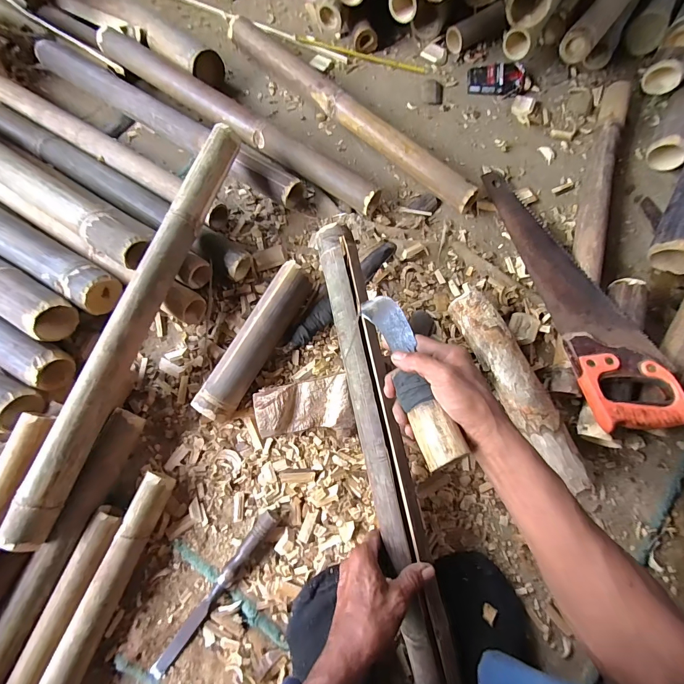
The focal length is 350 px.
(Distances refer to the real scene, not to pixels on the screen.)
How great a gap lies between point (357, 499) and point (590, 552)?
0.963 ft

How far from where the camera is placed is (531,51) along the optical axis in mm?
771

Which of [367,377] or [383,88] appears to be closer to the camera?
[367,377]

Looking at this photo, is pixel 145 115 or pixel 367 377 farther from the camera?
pixel 145 115

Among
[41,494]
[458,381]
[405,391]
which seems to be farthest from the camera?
[41,494]

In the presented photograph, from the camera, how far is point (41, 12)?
771 mm

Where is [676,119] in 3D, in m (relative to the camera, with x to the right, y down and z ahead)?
(0.616, -0.409, 0.645)

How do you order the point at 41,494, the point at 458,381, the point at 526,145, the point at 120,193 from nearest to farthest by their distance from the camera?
the point at 458,381, the point at 41,494, the point at 120,193, the point at 526,145

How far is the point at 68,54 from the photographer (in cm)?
71.4

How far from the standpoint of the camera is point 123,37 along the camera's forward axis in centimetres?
69.1

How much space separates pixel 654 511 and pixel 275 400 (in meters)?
0.572

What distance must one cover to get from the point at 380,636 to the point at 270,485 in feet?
0.775

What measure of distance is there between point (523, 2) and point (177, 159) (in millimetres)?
639

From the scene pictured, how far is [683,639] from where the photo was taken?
26.4 cm

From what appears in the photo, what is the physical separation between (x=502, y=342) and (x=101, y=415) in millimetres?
576

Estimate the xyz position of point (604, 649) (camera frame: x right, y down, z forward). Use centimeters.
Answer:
(21.6, 25.3, 28.9)

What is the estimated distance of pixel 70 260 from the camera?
0.557 m

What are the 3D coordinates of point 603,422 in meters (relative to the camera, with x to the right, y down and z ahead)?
(0.356, 0.110, 0.478)

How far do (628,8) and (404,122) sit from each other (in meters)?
0.492

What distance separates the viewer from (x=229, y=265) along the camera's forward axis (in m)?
0.579

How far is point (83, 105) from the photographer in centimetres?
75.0

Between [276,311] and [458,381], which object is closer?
[458,381]

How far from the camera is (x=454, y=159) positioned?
2.286 ft
